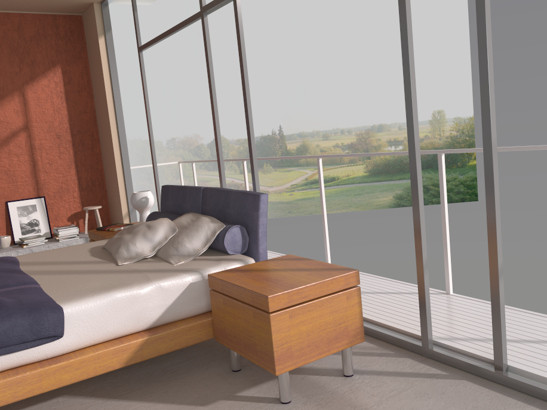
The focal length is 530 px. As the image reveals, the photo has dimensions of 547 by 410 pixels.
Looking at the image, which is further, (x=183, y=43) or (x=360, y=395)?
(x=183, y=43)

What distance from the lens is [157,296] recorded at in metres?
2.90

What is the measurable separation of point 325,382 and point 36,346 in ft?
4.73

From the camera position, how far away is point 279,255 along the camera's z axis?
5.46 meters

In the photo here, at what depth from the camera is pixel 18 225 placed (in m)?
6.70

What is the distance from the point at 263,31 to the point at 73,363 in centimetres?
2190

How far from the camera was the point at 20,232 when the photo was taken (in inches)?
264

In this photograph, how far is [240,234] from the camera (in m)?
3.38

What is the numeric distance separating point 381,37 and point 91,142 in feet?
58.6

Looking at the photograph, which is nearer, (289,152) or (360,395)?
(360,395)

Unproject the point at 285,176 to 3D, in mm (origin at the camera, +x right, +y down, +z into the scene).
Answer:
(547, -1253, 23632)

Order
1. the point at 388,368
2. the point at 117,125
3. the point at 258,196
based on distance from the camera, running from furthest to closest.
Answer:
1. the point at 117,125
2. the point at 258,196
3. the point at 388,368

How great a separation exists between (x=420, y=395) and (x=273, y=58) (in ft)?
71.3

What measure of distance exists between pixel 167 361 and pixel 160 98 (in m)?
21.8

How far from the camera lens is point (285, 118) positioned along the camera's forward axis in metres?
23.3

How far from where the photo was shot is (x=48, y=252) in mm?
4129

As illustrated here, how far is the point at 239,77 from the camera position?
23259 millimetres

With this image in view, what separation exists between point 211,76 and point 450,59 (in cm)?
2002

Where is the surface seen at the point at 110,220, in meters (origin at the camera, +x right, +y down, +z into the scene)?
(-2.27, 0.22, 7.39)

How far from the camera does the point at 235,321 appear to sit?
2.75 metres

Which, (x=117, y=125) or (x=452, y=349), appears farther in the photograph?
(x=117, y=125)

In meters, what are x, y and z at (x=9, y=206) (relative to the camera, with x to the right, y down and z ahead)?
(-3.32, 0.01, 6.67)

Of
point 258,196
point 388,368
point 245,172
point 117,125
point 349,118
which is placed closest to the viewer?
point 388,368
